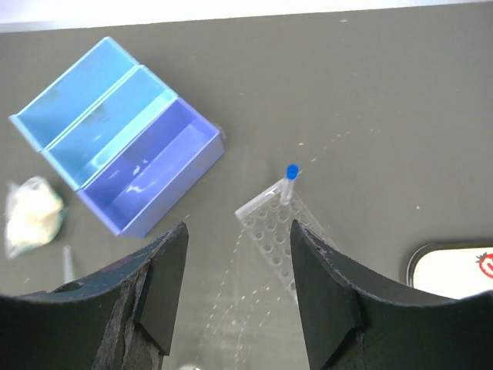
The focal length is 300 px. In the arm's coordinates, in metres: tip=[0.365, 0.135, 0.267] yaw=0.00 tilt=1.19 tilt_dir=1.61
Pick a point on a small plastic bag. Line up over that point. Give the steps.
Small plastic bag: at (35, 212)
Where the gripper would land: (261, 263)
Gap right in the picture ~ -0.299 m
Gap up in the picture ~ 0.064 m
Picture right, in the arm's axes = (cos(yaw), sin(yaw)) = (cos(0.00), sin(0.00)) = (1.000, 0.000)
Picture up, in the arm's axes = (-sin(yaw), cos(yaw)) = (0.000, 1.000)
Move = gap right * picture right + gap up * picture up = -0.299 * (1.000, 0.000) + 0.064 * (0.000, 1.000) = (-0.299, 0.064) m
New position = tip + move = (0.365, 0.135) + (-0.299, 0.064) = (0.066, 0.199) m
Length of the move = sqrt((-0.299)**2 + 0.064**2) = 0.306 m
Lined up before the move (within 0.02 m)? 0.306 >= 0.02, so no
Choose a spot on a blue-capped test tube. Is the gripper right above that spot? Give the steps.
Blue-capped test tube: at (291, 171)
Where the gripper would land: (261, 263)
Gap right in the picture ~ 0.038 m
Gap up in the picture ~ 0.088 m
Picture right, in the arm's axes = (cos(yaw), sin(yaw)) = (cos(0.00), sin(0.00)) = (1.000, 0.000)
Picture up, in the arm's axes = (-sin(yaw), cos(yaw)) = (0.000, 1.000)
Move = gap right * picture right + gap up * picture up = 0.038 * (1.000, 0.000) + 0.088 * (0.000, 1.000) = (0.038, 0.088) m
New position = tip + move = (0.365, 0.135) + (0.038, 0.088) = (0.403, 0.223) m
Length of the move = sqrt(0.038**2 + 0.088**2) = 0.096 m
Lined up (within 0.02 m)? 0.096 >= 0.02, so no
